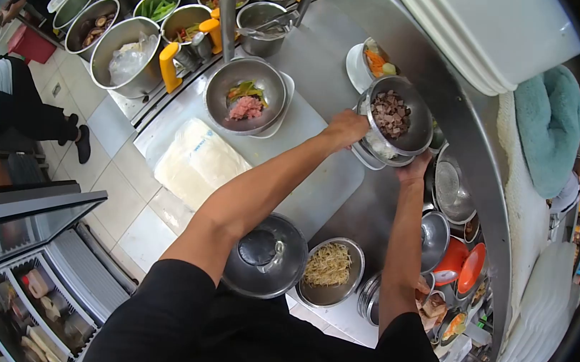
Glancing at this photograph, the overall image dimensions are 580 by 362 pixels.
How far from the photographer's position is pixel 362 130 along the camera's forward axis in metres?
0.358

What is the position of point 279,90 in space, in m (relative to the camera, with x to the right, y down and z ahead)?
(-0.019, -0.173, 0.394)

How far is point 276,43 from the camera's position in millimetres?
427

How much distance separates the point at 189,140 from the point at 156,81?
185 millimetres

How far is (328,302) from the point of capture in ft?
1.465

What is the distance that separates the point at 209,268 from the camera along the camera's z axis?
0.688 feet

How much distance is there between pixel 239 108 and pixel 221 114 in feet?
0.123

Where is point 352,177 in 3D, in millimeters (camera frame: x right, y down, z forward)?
(143, -8, 489)

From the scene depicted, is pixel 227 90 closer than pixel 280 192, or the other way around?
pixel 280 192

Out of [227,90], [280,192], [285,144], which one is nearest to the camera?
[280,192]

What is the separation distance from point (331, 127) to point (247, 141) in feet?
0.575

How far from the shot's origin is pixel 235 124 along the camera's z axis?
42.3cm

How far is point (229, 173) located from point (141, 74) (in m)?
0.284

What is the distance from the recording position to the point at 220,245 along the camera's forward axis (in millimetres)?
246

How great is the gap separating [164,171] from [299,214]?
0.969 ft

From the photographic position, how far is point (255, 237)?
44.5 centimetres

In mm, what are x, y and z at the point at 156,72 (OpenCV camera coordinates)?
(-289, -241, 372)

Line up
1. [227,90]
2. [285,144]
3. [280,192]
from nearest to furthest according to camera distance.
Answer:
1. [280,192]
2. [227,90]
3. [285,144]

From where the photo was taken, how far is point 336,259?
18.56 inches

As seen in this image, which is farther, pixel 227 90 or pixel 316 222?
pixel 316 222

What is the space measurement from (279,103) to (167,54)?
23.6 cm

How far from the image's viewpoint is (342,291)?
469 millimetres
